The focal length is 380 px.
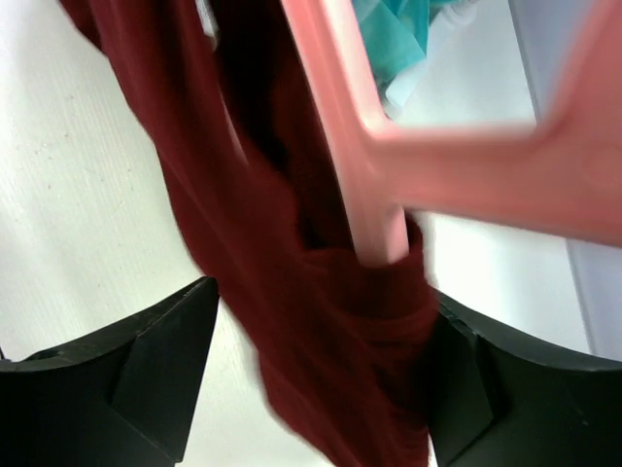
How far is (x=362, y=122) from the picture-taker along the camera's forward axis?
0.081 m

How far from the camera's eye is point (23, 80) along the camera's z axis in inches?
13.07

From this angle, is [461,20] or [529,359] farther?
[461,20]

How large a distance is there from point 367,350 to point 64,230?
0.338 meters

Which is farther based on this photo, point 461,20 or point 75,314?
point 461,20

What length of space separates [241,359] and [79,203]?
218 mm

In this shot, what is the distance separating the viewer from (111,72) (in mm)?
358

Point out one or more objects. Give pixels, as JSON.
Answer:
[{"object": "t-shirt", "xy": [330, 330]}, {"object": "hanger", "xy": [369, 165]}]

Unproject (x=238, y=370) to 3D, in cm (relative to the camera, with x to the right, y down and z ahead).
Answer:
(-7.2, 14.4, 39.9)

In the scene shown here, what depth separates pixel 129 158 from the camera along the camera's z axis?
0.363 m

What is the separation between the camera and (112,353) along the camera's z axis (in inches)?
2.98

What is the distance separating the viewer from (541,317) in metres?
0.557

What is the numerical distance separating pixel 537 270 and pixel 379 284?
56.2 cm

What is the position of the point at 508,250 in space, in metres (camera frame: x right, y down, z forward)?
(0.283, 0.026, 0.535)

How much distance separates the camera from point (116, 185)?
358 mm

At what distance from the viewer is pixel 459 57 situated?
1.663ft

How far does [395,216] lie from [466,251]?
0.464m

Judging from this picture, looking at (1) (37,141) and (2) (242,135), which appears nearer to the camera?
(2) (242,135)
